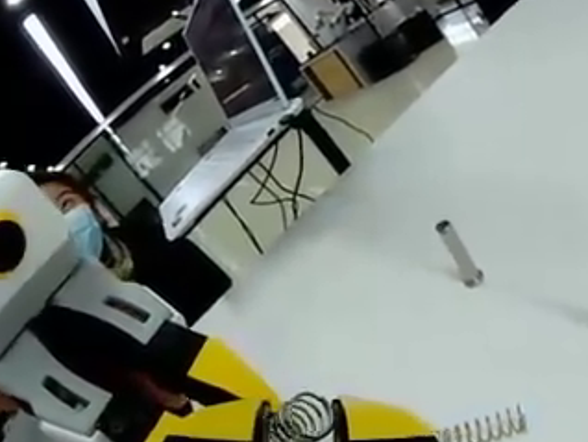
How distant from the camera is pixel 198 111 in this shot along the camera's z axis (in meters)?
5.38

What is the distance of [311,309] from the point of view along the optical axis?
1.311 feet

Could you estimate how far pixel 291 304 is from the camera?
43.7 centimetres

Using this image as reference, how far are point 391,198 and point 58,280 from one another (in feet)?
1.30

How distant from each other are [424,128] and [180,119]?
526.4 centimetres

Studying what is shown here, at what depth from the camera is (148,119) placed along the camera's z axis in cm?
523.9

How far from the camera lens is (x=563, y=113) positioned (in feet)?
1.15

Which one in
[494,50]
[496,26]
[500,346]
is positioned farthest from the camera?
[496,26]

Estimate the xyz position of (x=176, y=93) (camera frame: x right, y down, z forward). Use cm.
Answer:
(-169.3, -185.3, 528.4)

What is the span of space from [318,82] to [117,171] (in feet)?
10.11

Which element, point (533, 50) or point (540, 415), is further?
point (533, 50)

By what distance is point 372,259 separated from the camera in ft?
1.31

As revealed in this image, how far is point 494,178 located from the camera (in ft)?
1.17

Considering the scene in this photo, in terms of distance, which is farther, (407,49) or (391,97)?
(407,49)

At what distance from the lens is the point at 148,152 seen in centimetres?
528.6

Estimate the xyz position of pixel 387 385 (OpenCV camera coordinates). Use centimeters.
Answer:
(6.6, 11.6, 25.5)

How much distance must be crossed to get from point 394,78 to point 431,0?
1.57m

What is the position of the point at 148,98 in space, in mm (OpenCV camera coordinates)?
(-2094, -1776, 5208)

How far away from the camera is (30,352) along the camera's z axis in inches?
5.39

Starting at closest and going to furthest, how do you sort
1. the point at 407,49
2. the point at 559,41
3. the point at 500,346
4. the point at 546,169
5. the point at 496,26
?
the point at 500,346 < the point at 546,169 < the point at 559,41 < the point at 496,26 < the point at 407,49

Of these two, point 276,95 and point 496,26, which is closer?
point 276,95

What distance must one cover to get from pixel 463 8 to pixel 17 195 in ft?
18.57

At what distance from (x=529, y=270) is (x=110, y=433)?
10.74 inches
